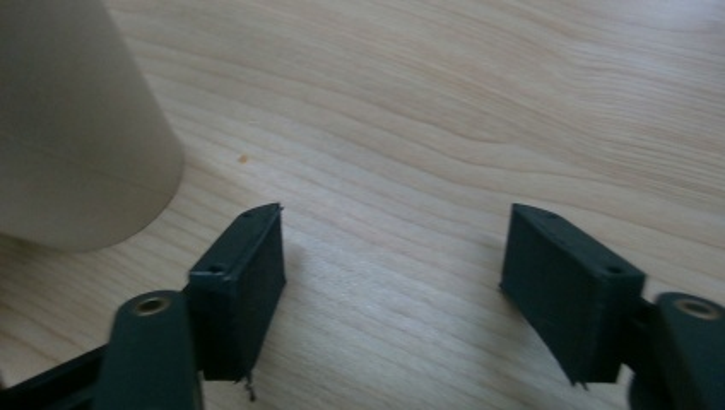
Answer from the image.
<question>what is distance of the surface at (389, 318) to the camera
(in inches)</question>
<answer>It's roughly 4.0 in from the lens.</answer>
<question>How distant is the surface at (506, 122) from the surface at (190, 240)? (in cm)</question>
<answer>Estimated: 11.3 cm.</answer>
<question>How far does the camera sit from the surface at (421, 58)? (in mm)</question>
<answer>It's 146 mm away.</answer>
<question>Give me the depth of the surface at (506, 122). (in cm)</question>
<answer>That's 13.2 cm.</answer>
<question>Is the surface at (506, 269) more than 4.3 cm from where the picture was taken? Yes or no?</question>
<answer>yes</answer>
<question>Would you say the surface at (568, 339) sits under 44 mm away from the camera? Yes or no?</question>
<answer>no</answer>
